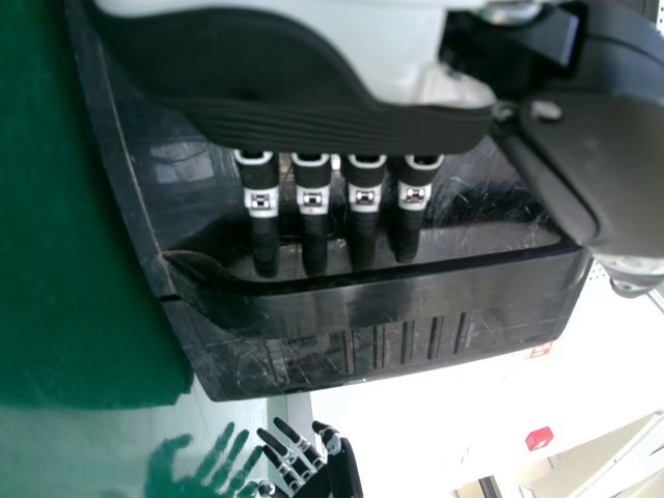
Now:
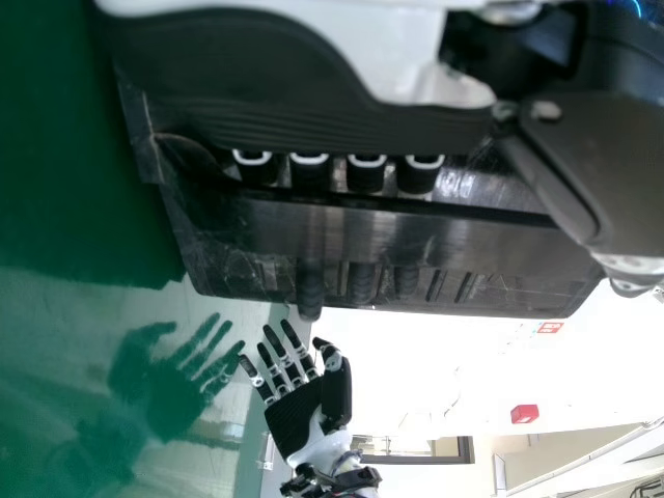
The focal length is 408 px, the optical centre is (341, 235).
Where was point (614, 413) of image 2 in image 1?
[625, 411]
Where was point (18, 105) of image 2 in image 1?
[34, 258]
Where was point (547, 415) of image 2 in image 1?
[561, 434]
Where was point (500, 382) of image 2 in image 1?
[506, 415]
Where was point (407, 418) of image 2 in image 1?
[425, 475]
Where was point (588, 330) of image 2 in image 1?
[577, 342]
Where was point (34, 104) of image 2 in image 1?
[47, 254]
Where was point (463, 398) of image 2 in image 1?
[475, 441]
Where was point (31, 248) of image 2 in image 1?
[68, 390]
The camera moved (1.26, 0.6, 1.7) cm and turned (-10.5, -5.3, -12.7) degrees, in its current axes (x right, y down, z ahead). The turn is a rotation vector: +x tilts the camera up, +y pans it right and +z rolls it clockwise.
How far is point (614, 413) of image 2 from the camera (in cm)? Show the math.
Same point in image 1: (625, 411)
Lens distortion: too large to triangulate
Depth by eye: about 111.7 cm
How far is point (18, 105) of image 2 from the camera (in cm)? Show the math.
Same point in image 1: (34, 258)
Lens distortion: too large to triangulate
Depth by eye: about 9.1 cm
